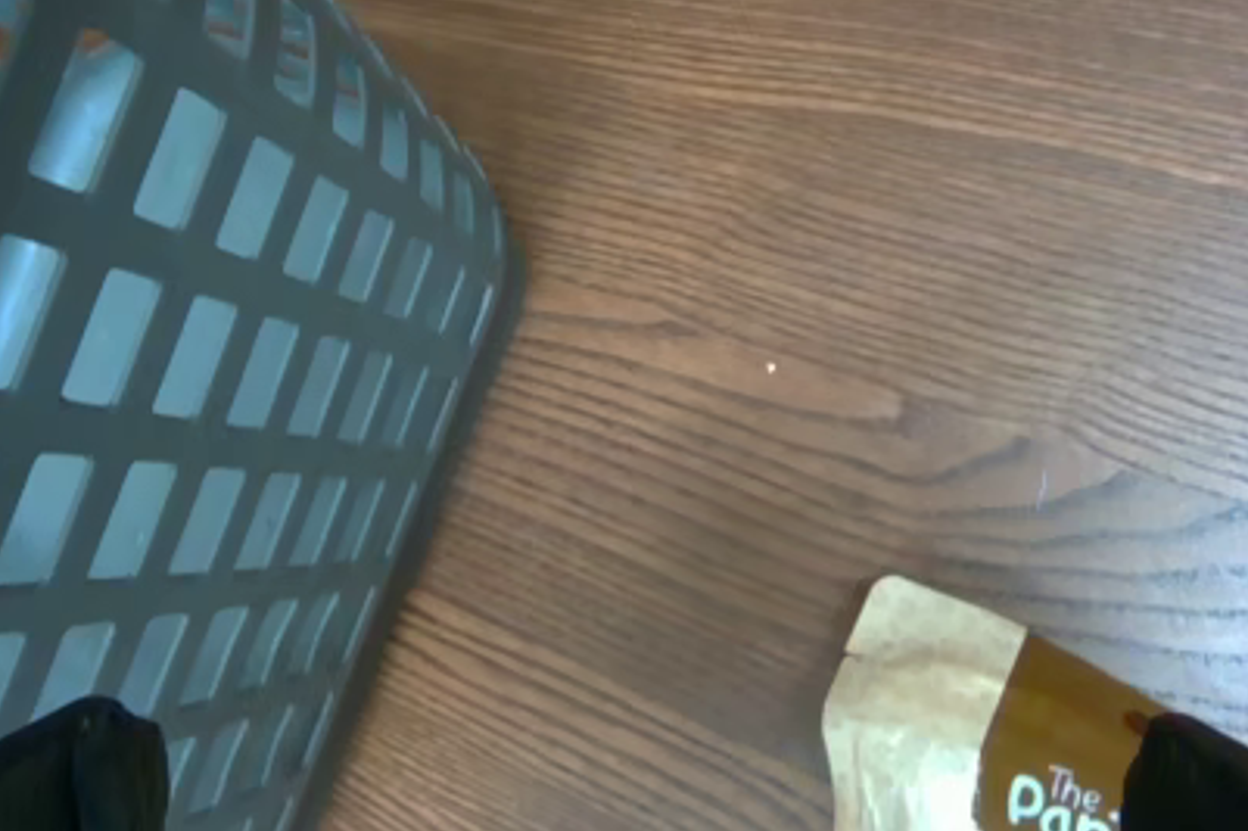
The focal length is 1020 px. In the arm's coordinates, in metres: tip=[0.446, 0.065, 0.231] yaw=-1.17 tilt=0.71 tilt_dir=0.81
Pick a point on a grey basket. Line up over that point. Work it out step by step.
Grey basket: pixel (10, 309)
Spot straight below the gripper: (862, 647)
Error right in the picture ≈ -0.116 m
Error up in the picture ≈ 0.060 m
Picture right, in the arm's axes = (cos(yaw), sin(yaw)) = (cos(-1.17), sin(-1.17)) = (0.390, -0.921)
Picture up, in the arm's axes = (-sin(yaw), cos(yaw)) = (0.921, 0.390)
Move = error right × picture right + error up × picture up = -0.116 × (0.390, -0.921) + 0.060 × (0.921, 0.390) = (0.010, 0.130) m
Target = tip + move = (0.446, 0.065) + (0.010, 0.130) = (0.456, 0.195) m
Distance to move = √(0.010² + 0.130²) = 0.130 m
Already lined up (within 0.02 m)? 0.130 ≥ 0.02, so no
